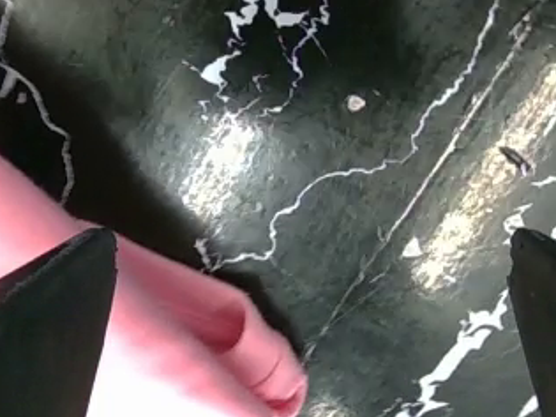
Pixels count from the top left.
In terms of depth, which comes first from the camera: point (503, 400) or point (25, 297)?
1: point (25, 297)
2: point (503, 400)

1

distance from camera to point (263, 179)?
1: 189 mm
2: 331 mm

1

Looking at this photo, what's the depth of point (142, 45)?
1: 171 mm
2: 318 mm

1

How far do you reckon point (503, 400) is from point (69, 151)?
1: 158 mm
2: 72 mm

1

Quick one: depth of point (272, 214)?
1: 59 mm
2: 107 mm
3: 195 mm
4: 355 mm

3

